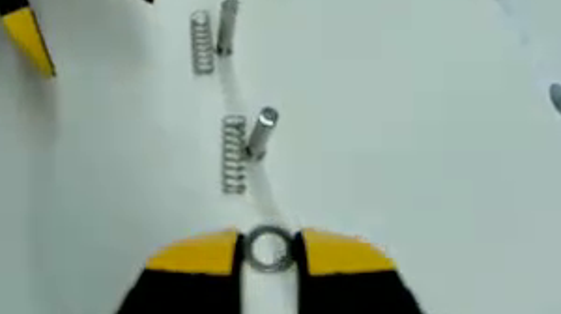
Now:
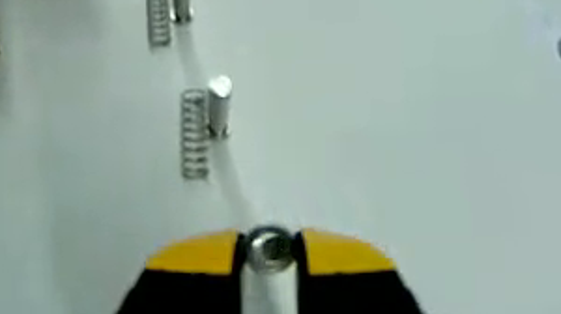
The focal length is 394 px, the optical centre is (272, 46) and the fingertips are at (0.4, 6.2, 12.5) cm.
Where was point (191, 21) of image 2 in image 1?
[232, 53]
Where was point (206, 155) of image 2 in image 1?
[244, 173]
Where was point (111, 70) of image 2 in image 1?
[157, 94]
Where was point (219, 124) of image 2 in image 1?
[258, 146]
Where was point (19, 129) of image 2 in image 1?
[64, 143]
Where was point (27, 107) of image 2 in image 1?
[73, 122]
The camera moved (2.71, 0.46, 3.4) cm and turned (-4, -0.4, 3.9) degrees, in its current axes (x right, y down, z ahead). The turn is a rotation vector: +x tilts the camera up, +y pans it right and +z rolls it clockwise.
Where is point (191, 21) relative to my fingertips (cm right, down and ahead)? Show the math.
In image 1: (232, 53)
Lens distortion: small
With the camera's turn undone = (232, 53) rotated by (4, 0.4, -3.9) degrees = (234, 28)
Shift in x = 234 - 191 = 43 px
Pixels from centre = 234 - 272 = -38 px
Depth = (focal length * move right - pixels from centre * move ahead) / shift = (394 * 2.71 - (-38) * 3.4) / 43 = (1067.74 - (-129.2)) / 43 = 1196.94 / 43 = 27.8 cm
Right of the camera = (x - centre x) * depth / focal length = (191 - 272) * 27.8 / 394 = -5.7 cm
Down from the camera = (y - centre y) * depth / focal length = (21 - 46) * 27.8 / 394 = -1.8 cm
Offset = (right, down, depth) - fingertips = (-5.7, -1.8, 27.8) - (0.4, 6.2, 12.5) = (-6.1, -8.0, 15.3) cm
Between the fingers? no
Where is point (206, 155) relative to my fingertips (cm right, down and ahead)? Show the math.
In image 1: (244, 173)
Lens distortion: small
With the camera's turn undone = (244, 173) rotated by (4, 0.4, -3.9) degrees = (255, 145)
Shift in x = 255 - 206 = 49 px
Pixels from centre = 255 - 272 = -17 px
Depth = (focal length * move right - pixels from centre * move ahead) / shift = (394 * 2.71 - (-17) * 3.4) / 49 = (1067.74 - (-57.8)) / 49 = 1125.54 / 49 = 23.0 cm
Right of the camera ≈ -4.0 cm
Down from the camera ≈ 6.6 cm
Offset = (right, down, depth) - fingertips = (-4.0, 6.6, 23.0) - (0.4, 6.2, 12.5) = (-4.4, 0.4, 10.5) cm
Between the fingers? no
